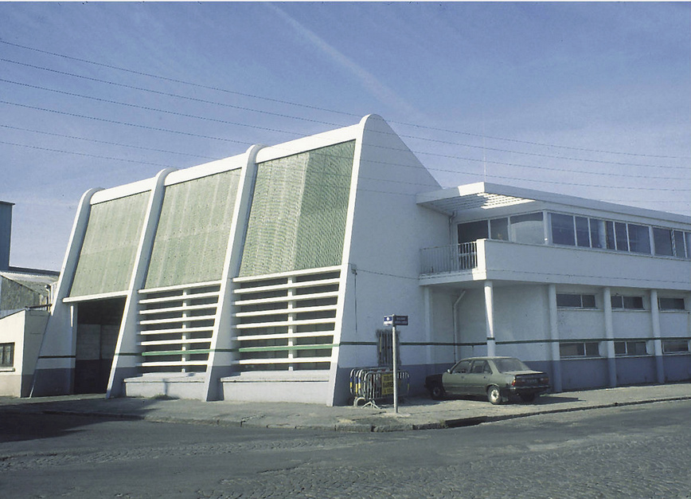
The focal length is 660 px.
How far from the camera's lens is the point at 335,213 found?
75.5ft

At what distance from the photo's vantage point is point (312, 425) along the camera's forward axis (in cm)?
1636

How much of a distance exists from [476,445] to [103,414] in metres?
13.5

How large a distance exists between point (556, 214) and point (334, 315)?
32.8 feet

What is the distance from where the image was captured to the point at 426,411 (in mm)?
18672

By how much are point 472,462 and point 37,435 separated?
34.8 ft

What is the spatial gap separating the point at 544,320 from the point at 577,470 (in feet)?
54.7

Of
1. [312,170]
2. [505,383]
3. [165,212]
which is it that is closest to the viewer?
[505,383]

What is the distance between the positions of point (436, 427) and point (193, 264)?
46.3 feet

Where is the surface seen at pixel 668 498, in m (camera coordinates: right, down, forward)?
(3.70, 2.85, 7.62)

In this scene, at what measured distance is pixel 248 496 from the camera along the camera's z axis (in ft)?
26.6

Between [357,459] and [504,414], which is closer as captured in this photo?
[357,459]

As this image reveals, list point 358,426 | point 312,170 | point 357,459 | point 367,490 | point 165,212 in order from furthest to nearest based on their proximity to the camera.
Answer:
point 165,212 → point 312,170 → point 358,426 → point 357,459 → point 367,490

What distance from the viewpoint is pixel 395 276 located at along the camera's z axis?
24.0 metres

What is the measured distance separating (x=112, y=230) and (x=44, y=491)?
2407 centimetres

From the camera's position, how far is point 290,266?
23.5 metres

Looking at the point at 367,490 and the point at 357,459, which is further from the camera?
the point at 357,459

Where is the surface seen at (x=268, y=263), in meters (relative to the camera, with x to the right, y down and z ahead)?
(-2.81, 0.51, 24.28)

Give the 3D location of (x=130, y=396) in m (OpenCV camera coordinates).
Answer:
(-8.74, 5.96, 26.98)

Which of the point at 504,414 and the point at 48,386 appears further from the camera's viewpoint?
the point at 48,386

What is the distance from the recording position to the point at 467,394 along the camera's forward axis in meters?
21.3

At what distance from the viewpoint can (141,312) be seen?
91.7ft

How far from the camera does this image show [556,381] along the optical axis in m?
24.8
